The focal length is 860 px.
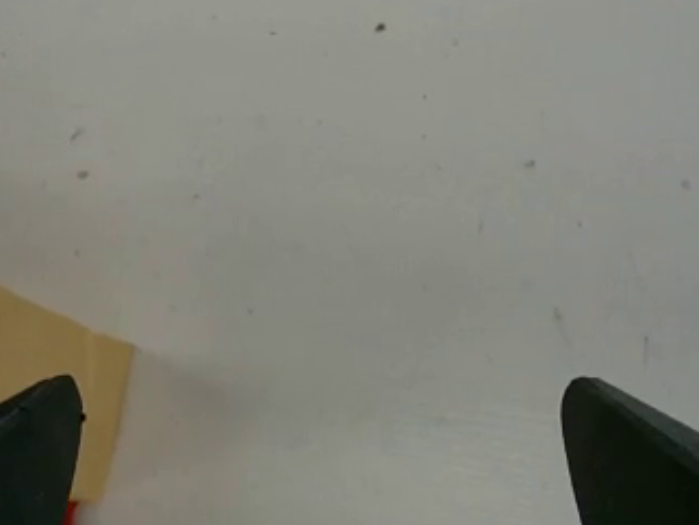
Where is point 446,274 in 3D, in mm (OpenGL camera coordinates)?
(48, -6, -427)

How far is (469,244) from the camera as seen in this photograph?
0.43 meters

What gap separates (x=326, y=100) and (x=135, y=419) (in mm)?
198

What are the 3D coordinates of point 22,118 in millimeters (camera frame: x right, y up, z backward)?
(-193, 85, -501)

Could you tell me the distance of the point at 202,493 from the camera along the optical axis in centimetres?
41.1

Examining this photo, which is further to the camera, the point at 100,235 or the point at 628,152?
the point at 100,235

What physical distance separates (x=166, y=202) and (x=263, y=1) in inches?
5.23

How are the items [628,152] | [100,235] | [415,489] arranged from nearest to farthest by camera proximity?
[415,489], [628,152], [100,235]

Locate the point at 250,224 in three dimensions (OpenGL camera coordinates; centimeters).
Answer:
(-5.2, 2.0, -45.3)

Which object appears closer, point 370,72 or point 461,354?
point 461,354

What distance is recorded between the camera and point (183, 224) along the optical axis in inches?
18.11

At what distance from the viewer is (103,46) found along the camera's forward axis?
1.665 ft

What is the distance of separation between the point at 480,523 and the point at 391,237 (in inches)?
5.77

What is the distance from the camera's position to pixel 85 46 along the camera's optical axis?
510 millimetres

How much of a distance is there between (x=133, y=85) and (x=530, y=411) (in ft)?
0.94

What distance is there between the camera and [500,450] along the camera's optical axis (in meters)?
0.39

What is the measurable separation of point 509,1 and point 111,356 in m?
0.28

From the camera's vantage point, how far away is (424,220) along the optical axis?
17.24 inches

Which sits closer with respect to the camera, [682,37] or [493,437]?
[493,437]

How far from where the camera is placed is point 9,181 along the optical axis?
488 millimetres

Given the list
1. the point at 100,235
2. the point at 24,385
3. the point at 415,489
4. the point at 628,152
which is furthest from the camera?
the point at 100,235

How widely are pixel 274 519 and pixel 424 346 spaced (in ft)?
0.36

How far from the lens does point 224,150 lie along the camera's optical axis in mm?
471
